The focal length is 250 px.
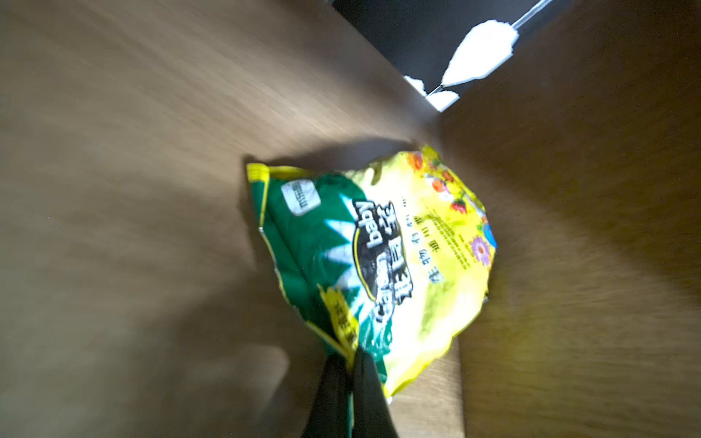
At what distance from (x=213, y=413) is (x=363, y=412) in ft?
0.157

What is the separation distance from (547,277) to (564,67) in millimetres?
131

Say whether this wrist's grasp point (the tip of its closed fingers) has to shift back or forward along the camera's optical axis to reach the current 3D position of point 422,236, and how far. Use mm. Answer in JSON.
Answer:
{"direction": "forward", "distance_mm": 26}

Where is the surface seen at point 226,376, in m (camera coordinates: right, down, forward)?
(-0.040, 0.046, 0.081)

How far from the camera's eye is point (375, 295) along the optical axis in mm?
91

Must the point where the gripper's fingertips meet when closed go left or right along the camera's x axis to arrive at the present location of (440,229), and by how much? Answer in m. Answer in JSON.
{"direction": "right", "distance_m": 0.048}

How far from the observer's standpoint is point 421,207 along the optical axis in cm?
12.9

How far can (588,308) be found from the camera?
11.6 cm

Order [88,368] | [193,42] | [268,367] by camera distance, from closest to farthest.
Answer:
[88,368]
[268,367]
[193,42]

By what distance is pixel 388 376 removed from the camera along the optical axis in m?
0.088

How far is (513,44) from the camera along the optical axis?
31.8 cm

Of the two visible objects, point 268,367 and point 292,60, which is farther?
point 292,60

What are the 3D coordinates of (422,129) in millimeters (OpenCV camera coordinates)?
(67, -80, 219)

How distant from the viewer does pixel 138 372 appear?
0.228 ft

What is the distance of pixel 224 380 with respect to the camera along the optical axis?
8.0 centimetres

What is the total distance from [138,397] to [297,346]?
0.047 m

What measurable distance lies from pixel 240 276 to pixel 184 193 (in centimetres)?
3.5

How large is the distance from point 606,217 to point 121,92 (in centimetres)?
21.5

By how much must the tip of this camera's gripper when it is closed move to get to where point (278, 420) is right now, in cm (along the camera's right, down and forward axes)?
(-2.5, 1.3, -1.0)

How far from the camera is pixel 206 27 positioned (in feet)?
0.388

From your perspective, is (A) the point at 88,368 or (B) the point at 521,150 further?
(B) the point at 521,150

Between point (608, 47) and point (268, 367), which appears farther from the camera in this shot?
point (608, 47)

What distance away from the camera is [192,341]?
0.079 metres

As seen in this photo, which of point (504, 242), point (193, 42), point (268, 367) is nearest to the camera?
point (268, 367)

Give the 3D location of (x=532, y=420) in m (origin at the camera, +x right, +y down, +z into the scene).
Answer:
(0.089, 0.087, 0.117)

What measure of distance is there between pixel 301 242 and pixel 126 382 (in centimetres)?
6.0

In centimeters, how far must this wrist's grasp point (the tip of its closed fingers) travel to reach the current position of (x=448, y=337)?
4.7
